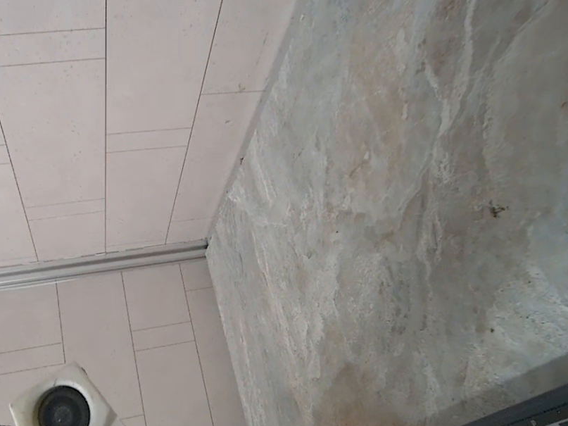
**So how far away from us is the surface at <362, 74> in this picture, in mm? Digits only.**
447

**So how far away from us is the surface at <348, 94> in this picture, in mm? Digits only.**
467

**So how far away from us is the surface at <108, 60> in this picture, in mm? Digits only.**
523

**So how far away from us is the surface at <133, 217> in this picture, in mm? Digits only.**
812

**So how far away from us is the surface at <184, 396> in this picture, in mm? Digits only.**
844

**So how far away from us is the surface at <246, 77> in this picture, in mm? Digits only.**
633

